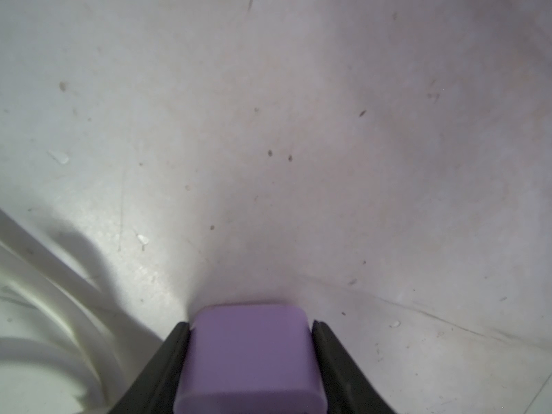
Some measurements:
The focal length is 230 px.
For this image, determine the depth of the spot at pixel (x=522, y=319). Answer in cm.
Around 15.2 centimetres.
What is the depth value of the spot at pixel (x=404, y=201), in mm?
Around 99 millimetres.
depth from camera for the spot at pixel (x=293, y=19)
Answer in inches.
Around 2.6 inches.
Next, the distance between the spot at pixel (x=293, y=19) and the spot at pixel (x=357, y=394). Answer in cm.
Around 9.8 centimetres.
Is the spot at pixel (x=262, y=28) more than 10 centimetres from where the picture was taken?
No.
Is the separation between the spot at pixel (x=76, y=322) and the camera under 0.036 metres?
No.
